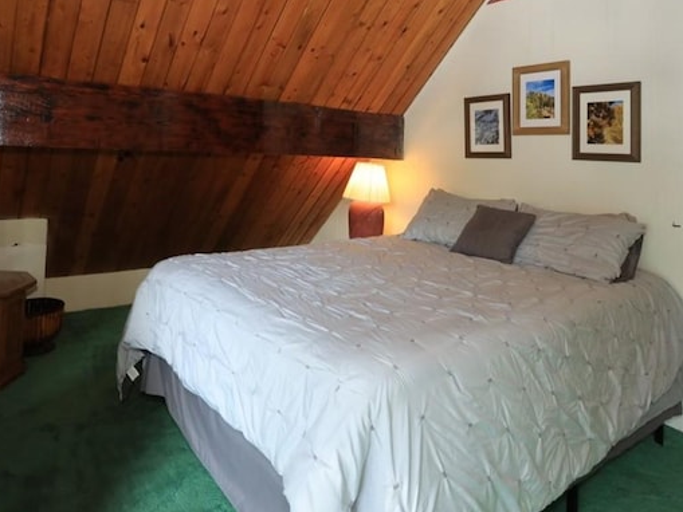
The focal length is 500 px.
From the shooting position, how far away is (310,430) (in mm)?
1287

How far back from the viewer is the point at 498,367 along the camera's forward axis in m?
1.49

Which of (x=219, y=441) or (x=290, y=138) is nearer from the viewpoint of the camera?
(x=219, y=441)

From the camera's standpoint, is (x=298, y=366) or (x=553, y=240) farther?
(x=553, y=240)

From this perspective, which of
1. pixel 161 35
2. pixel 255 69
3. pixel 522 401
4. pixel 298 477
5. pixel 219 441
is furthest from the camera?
pixel 255 69

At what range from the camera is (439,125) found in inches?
145

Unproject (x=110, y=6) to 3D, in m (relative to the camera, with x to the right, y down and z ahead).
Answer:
(-1.06, -1.15, 2.27)

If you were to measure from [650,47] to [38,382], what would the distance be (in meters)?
3.65

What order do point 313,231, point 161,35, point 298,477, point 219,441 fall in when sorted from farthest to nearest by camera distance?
point 313,231 > point 161,35 > point 219,441 > point 298,477

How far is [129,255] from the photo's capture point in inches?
156

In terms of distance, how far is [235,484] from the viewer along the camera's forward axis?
68.5 inches

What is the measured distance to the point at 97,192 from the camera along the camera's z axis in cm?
328

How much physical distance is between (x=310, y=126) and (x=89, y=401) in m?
2.18

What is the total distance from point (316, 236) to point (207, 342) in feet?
10.3

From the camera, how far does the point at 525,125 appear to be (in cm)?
310

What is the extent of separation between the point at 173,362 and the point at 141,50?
5.26 feet

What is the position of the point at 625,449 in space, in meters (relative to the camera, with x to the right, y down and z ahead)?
(1.18, 0.80, 2.08)

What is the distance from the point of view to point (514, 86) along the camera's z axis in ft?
10.3

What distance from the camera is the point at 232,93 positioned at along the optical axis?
306cm

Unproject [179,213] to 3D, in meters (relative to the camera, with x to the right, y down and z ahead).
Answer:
(-1.24, -0.32, 3.78)

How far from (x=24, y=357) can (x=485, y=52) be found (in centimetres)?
348

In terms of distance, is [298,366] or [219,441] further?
[219,441]

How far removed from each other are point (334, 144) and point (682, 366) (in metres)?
2.45
